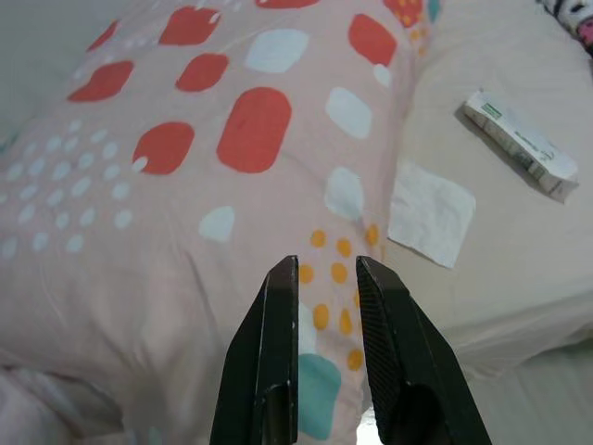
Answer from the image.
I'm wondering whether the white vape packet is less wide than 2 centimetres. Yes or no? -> No.
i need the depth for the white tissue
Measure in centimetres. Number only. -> 40.9
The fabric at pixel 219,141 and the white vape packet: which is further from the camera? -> white vape packet
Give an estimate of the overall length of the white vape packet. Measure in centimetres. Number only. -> 16.2
